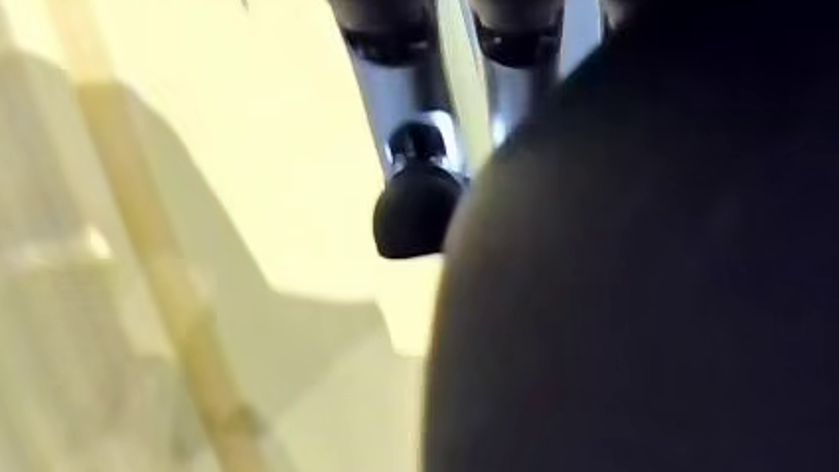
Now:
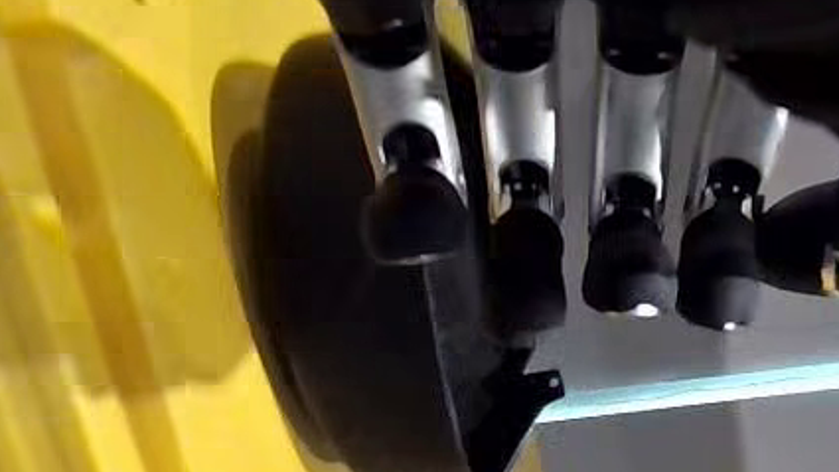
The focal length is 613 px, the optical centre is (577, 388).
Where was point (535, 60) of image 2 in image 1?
on the gripper
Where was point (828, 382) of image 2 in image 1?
out of view
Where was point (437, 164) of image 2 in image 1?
on the gripper
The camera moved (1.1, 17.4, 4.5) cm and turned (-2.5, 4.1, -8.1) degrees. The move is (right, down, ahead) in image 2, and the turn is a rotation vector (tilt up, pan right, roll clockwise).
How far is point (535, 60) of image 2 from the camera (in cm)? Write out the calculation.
Same point in image 1: it moves with the camera, so can't triangulate
Depth ≈ 10.4 cm
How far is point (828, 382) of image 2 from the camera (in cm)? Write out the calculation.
Same point in image 1: out of view, so can't triangulate
Depth ≈ 75.7 cm
